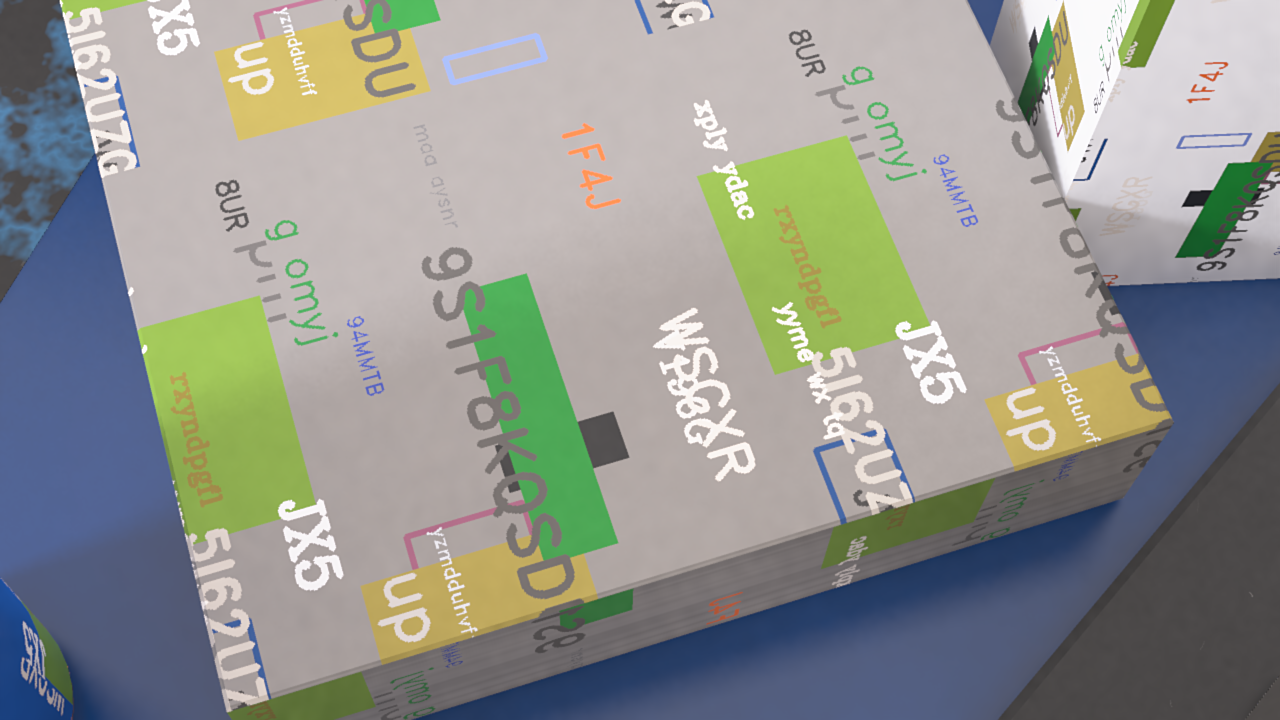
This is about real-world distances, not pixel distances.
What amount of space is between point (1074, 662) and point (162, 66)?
22.6cm

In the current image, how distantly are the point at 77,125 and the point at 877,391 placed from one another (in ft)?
0.66

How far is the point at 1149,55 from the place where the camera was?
0.34 metres

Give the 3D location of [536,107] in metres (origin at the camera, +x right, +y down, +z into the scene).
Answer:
(-0.022, -0.053, 0.392)

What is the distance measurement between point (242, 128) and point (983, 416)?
0.16m

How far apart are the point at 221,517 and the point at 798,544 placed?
0.11 metres

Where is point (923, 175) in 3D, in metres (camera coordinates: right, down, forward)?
(0.059, -0.038, 0.386)

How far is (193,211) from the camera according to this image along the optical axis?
1.246 feet

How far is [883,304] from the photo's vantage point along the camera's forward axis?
1.224 feet

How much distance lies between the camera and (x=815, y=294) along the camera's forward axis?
14.72 inches

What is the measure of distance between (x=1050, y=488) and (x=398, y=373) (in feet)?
0.43

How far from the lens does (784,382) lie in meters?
0.36

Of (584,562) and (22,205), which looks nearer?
(584,562)

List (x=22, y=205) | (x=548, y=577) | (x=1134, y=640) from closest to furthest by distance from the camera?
(x=548, y=577) → (x=1134, y=640) → (x=22, y=205)

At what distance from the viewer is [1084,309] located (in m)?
0.37

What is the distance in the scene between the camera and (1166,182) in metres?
0.38

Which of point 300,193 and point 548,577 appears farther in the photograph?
point 300,193

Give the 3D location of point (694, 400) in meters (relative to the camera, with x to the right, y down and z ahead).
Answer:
(0.011, 0.008, 0.363)

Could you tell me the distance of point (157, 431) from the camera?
0.40m

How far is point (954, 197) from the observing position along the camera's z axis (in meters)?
0.38

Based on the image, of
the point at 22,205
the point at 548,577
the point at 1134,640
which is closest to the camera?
the point at 548,577

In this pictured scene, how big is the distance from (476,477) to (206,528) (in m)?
0.05
